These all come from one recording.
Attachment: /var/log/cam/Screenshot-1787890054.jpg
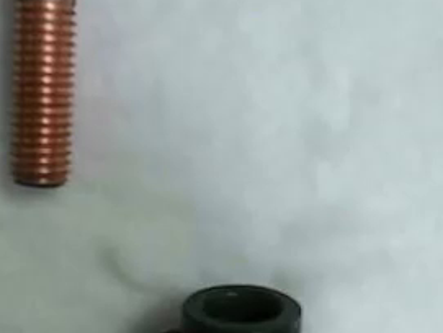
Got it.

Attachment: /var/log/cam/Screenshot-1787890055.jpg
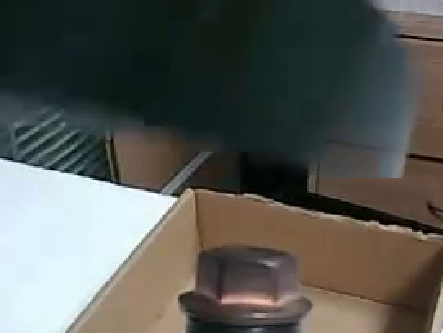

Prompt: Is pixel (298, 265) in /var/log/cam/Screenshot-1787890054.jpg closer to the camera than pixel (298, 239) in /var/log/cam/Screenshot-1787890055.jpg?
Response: yes

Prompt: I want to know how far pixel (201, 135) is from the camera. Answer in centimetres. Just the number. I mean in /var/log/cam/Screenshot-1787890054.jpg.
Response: 12.4

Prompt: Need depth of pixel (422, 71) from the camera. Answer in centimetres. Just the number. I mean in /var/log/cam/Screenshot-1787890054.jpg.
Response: 12.3

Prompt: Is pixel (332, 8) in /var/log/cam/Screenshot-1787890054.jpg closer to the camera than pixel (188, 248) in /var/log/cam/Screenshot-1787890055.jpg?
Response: yes

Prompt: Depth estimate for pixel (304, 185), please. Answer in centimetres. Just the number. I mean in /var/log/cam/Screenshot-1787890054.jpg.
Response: 12.4

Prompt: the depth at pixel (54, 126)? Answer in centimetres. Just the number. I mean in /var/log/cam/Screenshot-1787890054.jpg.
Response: 11.9

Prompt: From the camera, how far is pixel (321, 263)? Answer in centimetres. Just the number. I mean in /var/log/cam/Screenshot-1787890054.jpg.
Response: 12.4

